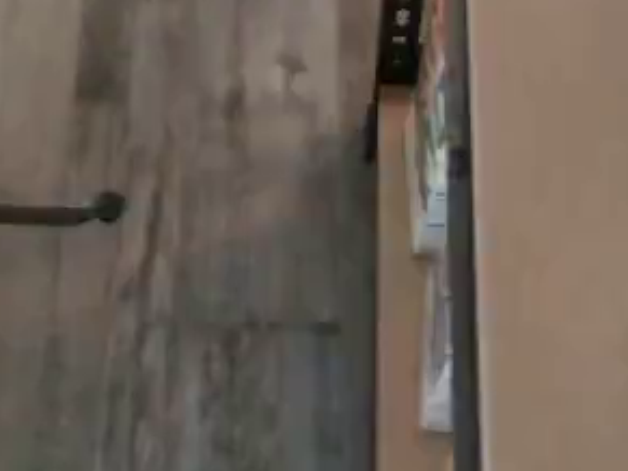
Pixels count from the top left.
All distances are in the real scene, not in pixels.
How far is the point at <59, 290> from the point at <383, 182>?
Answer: ~302 mm
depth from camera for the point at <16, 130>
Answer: ~1263 mm
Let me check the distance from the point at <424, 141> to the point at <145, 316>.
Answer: ~304 mm
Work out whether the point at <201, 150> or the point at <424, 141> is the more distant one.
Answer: The point at <201, 150>
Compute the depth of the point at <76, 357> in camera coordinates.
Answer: ~1150 mm
